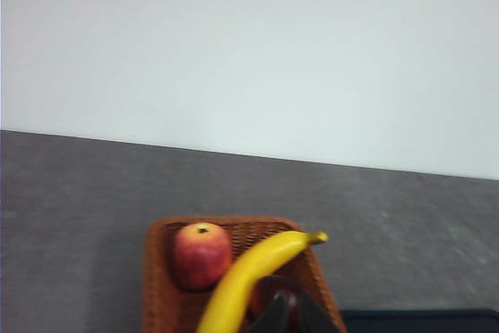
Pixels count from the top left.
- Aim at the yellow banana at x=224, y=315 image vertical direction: Down.
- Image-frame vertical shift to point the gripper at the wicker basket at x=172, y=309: Down.
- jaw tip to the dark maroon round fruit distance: 0.32 m.
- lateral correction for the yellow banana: Left: 0.07 m.
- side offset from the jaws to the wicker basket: Left: 0.13 m.
